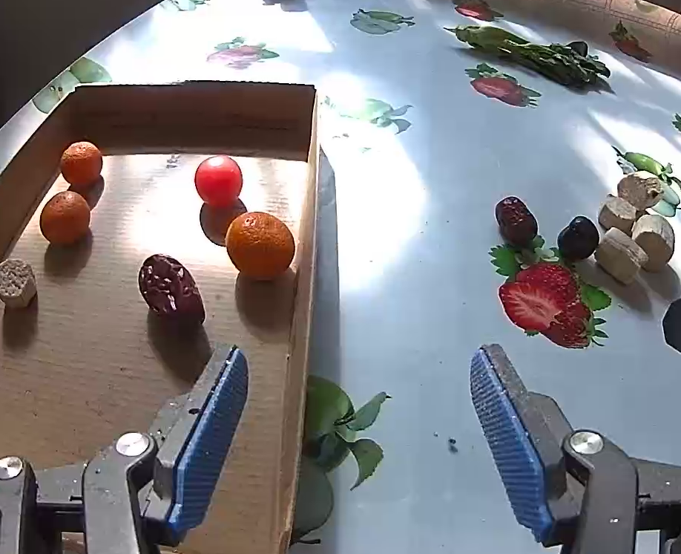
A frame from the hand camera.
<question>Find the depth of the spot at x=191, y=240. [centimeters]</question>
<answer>The spot at x=191, y=240 is at a depth of 25 centimeters.</answer>
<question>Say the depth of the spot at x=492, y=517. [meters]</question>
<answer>The distance from the camera to the spot at x=492, y=517 is 0.17 meters.</answer>
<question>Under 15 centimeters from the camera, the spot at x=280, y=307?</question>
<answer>No.</answer>
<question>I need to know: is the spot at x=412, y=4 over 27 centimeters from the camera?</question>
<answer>Yes.</answer>
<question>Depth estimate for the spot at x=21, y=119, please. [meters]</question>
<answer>The camera is separated from the spot at x=21, y=119 by 0.29 meters.</answer>
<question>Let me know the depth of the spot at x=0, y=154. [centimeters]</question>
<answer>The z-distance from the camera to the spot at x=0, y=154 is 27 centimeters.</answer>
